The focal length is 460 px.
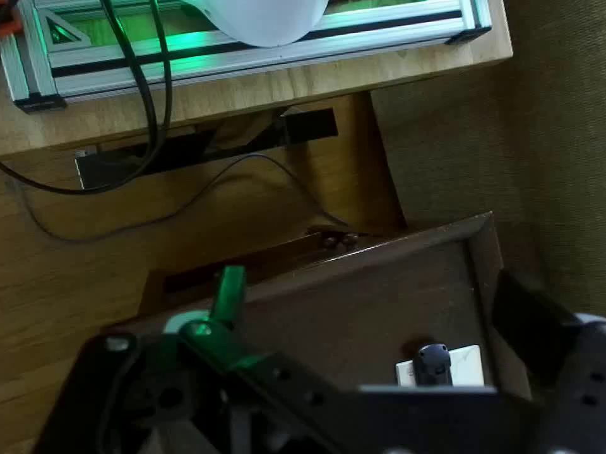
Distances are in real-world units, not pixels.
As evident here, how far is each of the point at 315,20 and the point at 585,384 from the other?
0.458 metres

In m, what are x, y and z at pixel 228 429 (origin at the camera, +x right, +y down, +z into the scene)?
(-0.016, 0.043, 0.098)

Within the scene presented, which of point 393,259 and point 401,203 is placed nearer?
point 393,259

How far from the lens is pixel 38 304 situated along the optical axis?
108.9 centimetres

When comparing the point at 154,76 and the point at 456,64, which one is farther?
the point at 456,64

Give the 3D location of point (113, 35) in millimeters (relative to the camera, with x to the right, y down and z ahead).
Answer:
(-185, -187, 444)

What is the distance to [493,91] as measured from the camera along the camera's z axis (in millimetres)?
820

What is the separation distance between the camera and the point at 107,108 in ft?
1.534

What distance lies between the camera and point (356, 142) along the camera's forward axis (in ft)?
4.247

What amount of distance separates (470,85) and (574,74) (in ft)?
0.713

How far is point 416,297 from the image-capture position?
2.048 feet

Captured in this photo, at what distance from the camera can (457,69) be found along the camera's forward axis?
581mm

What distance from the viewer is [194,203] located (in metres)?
1.179

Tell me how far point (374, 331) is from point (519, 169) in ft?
1.326

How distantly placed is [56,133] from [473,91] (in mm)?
713

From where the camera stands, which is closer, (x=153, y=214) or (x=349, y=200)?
(x=153, y=214)

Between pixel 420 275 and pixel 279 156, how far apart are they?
695mm

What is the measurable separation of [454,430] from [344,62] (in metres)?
0.494

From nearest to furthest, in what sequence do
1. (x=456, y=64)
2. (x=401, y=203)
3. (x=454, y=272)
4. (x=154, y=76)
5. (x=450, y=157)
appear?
(x=154, y=76) → (x=456, y=64) → (x=454, y=272) → (x=450, y=157) → (x=401, y=203)

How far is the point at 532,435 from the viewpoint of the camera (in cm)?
7.7

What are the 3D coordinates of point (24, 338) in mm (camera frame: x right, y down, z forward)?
(-671, 270, 1083)

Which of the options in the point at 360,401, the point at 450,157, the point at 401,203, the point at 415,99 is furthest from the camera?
the point at 401,203

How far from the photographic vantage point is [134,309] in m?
1.150
